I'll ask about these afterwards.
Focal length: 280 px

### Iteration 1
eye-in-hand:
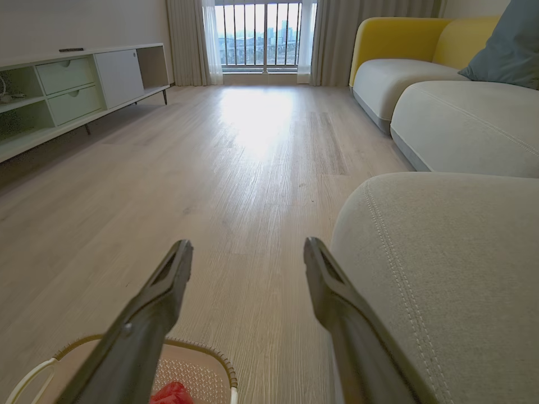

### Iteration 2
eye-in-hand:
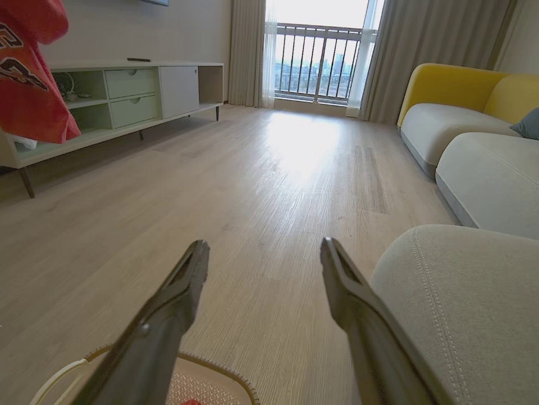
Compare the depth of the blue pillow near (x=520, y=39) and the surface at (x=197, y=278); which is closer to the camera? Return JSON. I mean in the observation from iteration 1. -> {"result": "surface at (x=197, y=278)"}
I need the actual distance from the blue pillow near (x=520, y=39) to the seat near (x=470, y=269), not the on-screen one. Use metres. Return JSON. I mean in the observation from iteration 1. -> {"result_m": 1.56}
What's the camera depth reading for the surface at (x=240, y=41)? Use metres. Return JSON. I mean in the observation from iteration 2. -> {"result_m": 3.37}
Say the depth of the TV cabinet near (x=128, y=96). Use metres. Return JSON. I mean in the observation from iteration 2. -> {"result_m": 1.50}
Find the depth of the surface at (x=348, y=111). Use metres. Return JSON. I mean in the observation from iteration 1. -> {"result_m": 2.28}
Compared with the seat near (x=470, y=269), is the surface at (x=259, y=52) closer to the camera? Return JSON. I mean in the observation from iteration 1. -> {"result": false}
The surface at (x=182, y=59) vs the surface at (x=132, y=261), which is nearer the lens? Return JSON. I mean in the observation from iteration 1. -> {"result": "surface at (x=132, y=261)"}
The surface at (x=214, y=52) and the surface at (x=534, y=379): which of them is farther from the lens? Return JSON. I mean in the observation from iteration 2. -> {"result": "surface at (x=214, y=52)"}
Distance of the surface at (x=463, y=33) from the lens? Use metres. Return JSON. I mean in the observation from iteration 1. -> {"result_m": 1.97}
